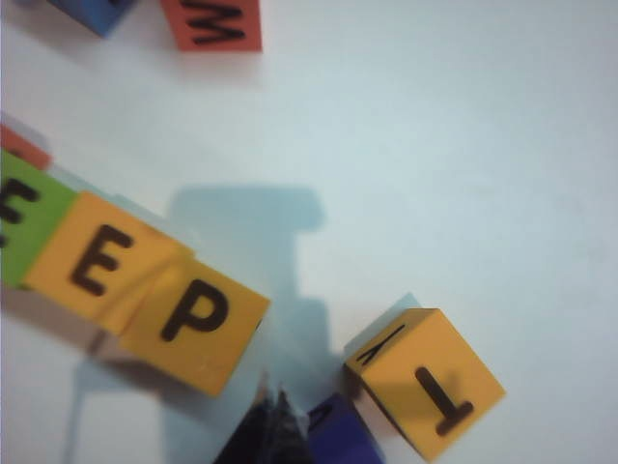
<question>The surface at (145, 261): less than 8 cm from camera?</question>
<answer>No</answer>
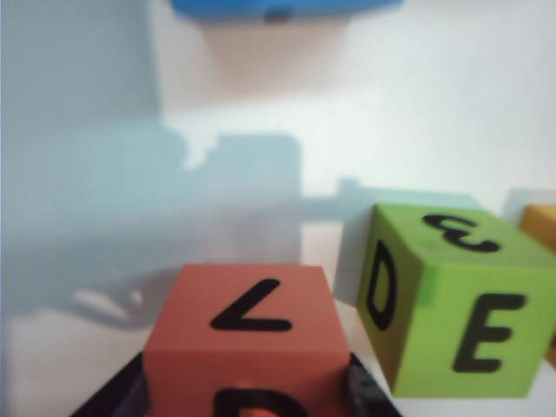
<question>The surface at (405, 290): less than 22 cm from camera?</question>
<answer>Yes</answer>
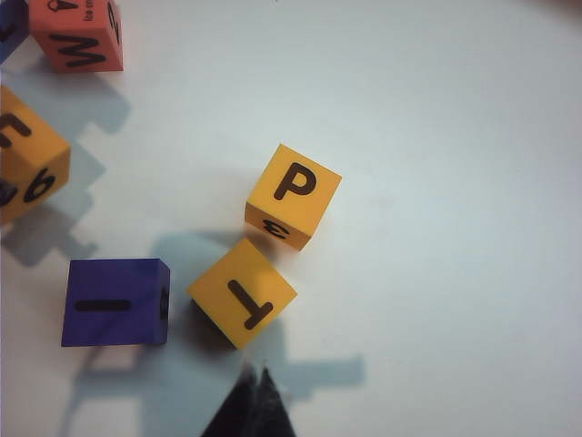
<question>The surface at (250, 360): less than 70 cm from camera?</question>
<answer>Yes</answer>
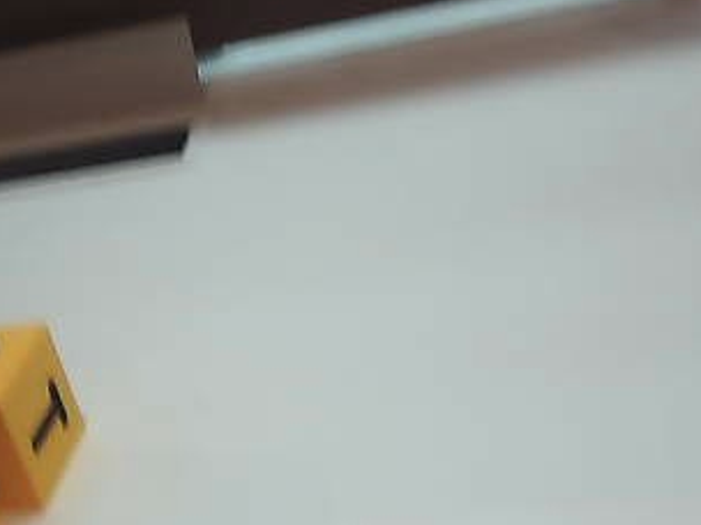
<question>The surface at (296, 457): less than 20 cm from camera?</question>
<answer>No</answer>
